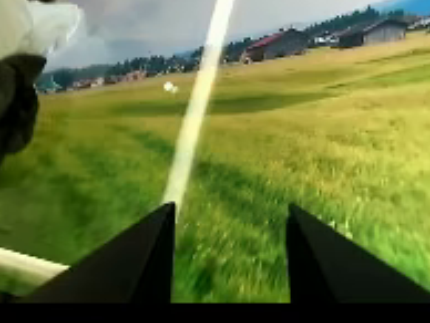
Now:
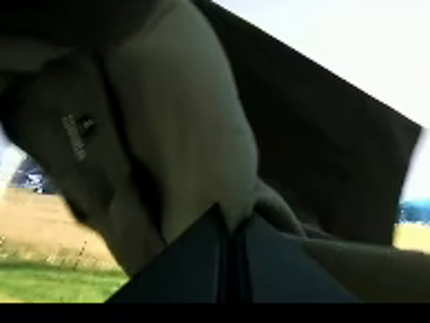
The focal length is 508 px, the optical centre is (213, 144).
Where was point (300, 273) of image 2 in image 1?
on the gripper
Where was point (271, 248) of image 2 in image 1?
on the gripper
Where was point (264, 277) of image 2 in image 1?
on the gripper
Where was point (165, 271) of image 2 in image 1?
on the gripper
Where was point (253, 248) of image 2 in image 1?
on the gripper
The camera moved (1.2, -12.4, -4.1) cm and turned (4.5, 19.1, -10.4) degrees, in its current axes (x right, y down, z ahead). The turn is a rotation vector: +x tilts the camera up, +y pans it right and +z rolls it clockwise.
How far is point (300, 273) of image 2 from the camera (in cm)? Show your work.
Match in image 1: it moves with the camera, so can't triangulate
Depth by eye ≈ 11.4 cm
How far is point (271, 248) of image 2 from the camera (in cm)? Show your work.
Match in image 1: it moves with the camera, so can't triangulate
Depth by eye ≈ 12.8 cm
